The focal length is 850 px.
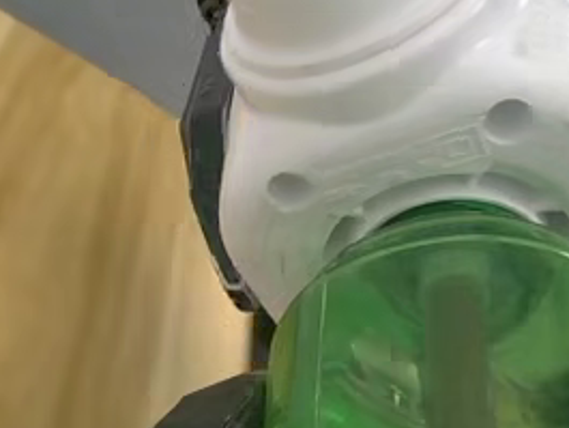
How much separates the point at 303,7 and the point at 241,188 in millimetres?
22

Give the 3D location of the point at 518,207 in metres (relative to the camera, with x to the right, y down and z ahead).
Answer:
(0.027, -0.001, 0.095)

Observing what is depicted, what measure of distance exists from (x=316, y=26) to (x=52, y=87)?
501 millimetres

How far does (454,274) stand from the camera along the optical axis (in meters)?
0.083

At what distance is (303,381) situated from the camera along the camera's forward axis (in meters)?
0.084

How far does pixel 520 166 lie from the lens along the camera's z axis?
0.301 feet

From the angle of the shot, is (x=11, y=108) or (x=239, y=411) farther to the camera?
(x=11, y=108)

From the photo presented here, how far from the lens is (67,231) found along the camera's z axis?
48.2cm

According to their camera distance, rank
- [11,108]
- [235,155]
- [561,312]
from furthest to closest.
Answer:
[11,108] → [235,155] → [561,312]

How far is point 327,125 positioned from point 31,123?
460mm

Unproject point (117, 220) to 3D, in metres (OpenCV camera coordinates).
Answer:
(-0.097, 0.005, 0.513)

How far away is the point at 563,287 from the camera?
0.082 metres

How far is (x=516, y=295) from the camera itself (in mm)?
81

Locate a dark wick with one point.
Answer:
[454,349]

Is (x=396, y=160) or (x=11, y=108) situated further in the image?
(x=11, y=108)

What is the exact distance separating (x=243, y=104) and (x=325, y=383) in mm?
35

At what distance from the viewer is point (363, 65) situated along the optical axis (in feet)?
0.300

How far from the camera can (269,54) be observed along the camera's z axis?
95 millimetres
